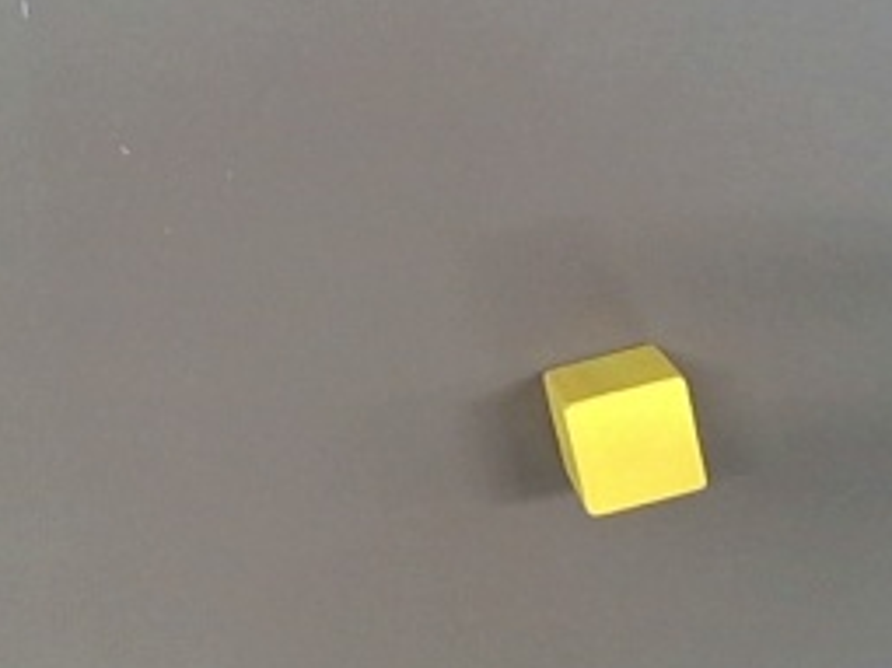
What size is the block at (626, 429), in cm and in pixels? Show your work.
Actual span ~ 6.2 cm
Edges: (607, 356), (646, 504)
Span in the image = sqrt((646 - 607)**2 + (504 - 356)**2) = 153 px
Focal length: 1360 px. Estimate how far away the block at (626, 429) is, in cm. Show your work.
Distance from the camera = focal length * actual span / span in the image = 1360 * 6.2 / 153 = 55.1 cm
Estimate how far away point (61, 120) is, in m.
0.54
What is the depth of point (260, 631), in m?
0.60
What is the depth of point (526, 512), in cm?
58.6
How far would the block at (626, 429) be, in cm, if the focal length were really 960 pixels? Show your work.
Distance from the camera = focal length * actual span / span in the image = 960 * 6.2 / 153 = 38.9 cm
